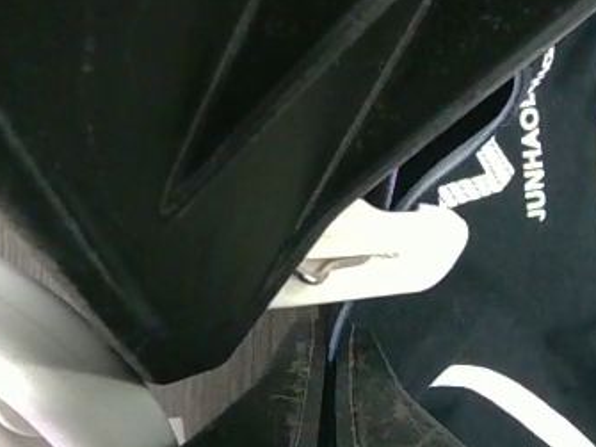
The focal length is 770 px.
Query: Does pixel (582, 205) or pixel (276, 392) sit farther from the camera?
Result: Comparing how far pixel (582, 205) and pixel (276, 392) are from the camera, the farther is pixel (582, 205).
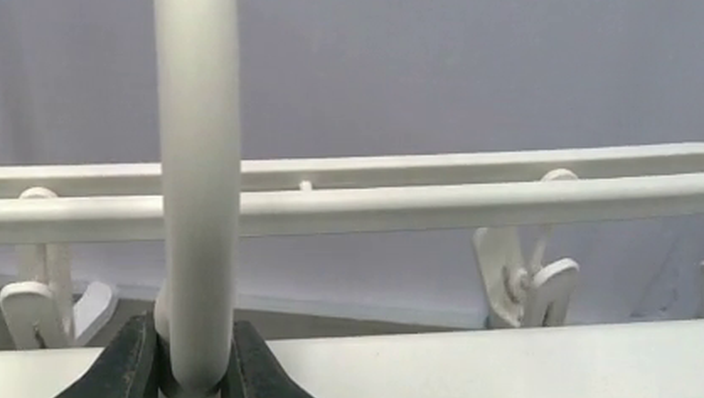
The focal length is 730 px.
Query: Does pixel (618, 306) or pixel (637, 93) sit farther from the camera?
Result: Comparing how far pixel (618, 306) and pixel (637, 93) are from the camera, the farther is pixel (618, 306).
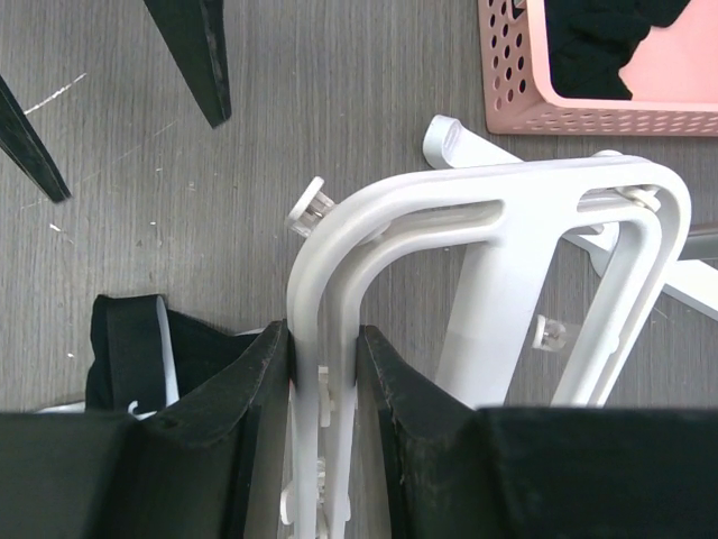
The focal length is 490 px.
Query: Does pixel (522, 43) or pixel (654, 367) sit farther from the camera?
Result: Comparing how far pixel (522, 43) and pixel (654, 367) are from the camera, the farther is pixel (654, 367).
